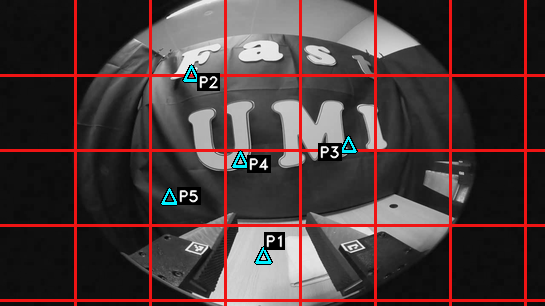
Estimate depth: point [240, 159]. The camera sees point [240, 159] at a depth of 0.551 meters.
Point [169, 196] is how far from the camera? The estimated depth of point [169, 196] from the camera is 0.554 meters.
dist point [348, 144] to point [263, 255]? As the crow flies, point [348, 144] to point [263, 255] is 0.638 meters.
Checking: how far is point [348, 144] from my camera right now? In this image, the depth of point [348, 144] is roughly 0.567 meters.
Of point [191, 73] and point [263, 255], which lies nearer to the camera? Point [191, 73] and point [263, 255] differ in depth, and the closer of them is point [263, 255].
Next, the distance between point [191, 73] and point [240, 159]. The distance of point [191, 73] from point [240, 159] is about 0.645 meters.
